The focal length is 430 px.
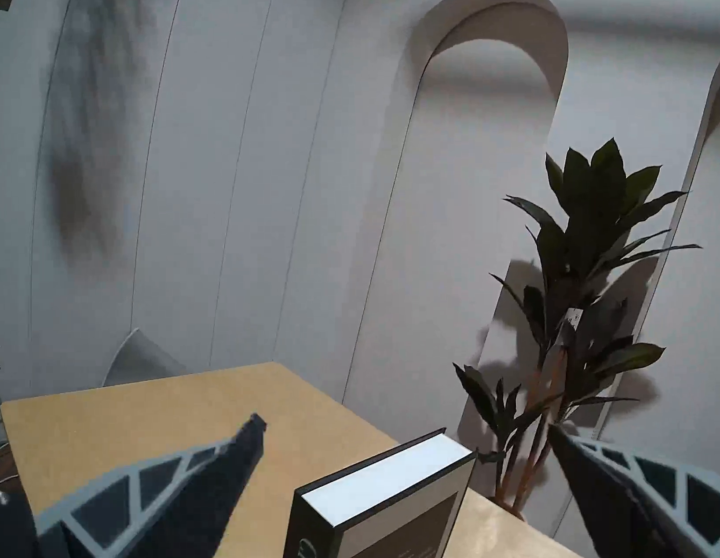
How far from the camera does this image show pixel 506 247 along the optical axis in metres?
1.760

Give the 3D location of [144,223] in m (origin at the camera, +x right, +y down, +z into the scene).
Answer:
(-0.887, -0.234, 1.800)

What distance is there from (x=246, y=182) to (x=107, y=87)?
703 millimetres

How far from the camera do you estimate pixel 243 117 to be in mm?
1967

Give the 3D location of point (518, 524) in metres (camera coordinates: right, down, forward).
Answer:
(0.256, 0.404, 0.632)

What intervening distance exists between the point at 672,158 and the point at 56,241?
2.155 metres

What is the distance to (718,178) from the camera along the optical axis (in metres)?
1.250

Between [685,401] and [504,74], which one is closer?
[685,401]

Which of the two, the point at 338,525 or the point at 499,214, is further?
the point at 499,214

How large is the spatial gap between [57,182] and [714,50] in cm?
225.8

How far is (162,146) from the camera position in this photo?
1.762m

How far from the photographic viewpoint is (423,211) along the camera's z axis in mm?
2065

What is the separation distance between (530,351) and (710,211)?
799 millimetres

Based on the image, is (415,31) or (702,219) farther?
(415,31)

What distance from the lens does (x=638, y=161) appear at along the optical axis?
127.3 cm

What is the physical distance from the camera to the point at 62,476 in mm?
559

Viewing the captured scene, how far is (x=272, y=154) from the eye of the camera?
83.81 inches

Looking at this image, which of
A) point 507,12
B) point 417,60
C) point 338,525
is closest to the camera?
point 338,525

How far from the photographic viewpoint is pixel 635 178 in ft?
3.381

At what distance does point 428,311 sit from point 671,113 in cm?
126.1

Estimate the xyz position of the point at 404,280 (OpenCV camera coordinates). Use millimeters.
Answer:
(210, 3, 2128)

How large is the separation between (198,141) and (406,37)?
1.012 m

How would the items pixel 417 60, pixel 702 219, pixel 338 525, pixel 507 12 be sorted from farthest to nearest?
pixel 417 60 → pixel 507 12 → pixel 702 219 → pixel 338 525
